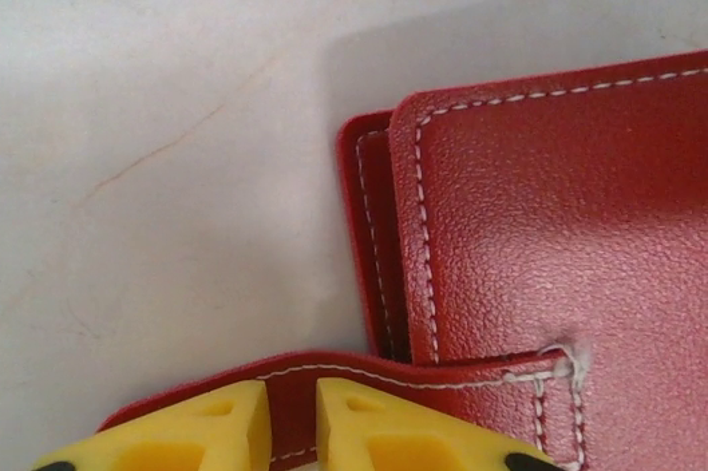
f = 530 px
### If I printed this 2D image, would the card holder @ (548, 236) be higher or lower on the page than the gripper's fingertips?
Higher.

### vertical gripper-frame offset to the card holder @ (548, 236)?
Up 0.036 metres.

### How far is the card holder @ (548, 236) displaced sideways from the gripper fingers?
Right 0.037 metres.

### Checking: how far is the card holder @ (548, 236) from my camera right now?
0.075 metres.

